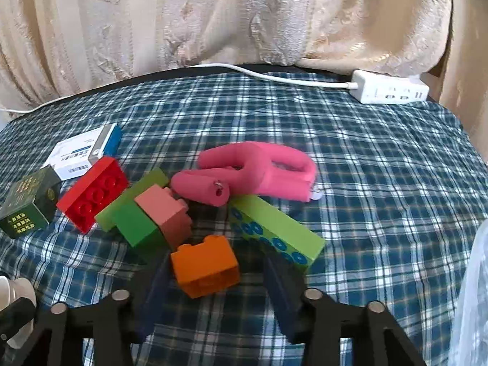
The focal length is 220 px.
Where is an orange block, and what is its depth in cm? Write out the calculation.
Location: (205, 265)
Endpoints: (174, 277), (235, 256)
Apparent span = √((235 − 174)² + (277 − 256)²) = 65 px
Actual span ≈ 3.3 cm
Distance = focal length × actual span ÷ apparent span = 220 × 3.3 ÷ 65 = 11.2 cm
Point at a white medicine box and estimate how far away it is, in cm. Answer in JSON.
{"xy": [84, 153], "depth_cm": 20.3}
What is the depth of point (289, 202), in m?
0.163
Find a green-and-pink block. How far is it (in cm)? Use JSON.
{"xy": [154, 222], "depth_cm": 12.8}
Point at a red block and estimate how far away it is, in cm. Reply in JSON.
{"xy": [93, 193], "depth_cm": 16.1}
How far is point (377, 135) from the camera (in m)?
0.205
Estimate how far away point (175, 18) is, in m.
0.286
